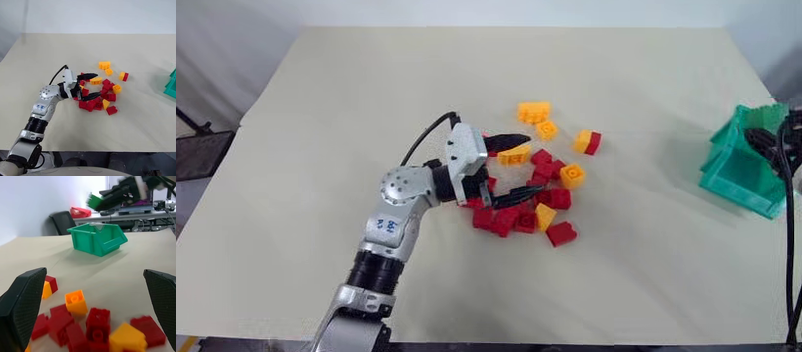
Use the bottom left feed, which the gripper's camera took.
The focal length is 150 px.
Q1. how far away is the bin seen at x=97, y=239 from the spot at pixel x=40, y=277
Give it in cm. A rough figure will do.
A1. 36 centimeters

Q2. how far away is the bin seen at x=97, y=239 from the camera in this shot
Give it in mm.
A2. 439 millimeters

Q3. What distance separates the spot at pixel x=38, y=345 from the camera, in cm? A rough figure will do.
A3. 20 centimeters

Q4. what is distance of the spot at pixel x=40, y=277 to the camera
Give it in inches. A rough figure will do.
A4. 3 inches

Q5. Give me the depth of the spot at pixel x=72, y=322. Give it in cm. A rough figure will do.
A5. 21 centimeters

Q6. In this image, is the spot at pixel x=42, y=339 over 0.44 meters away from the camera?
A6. no

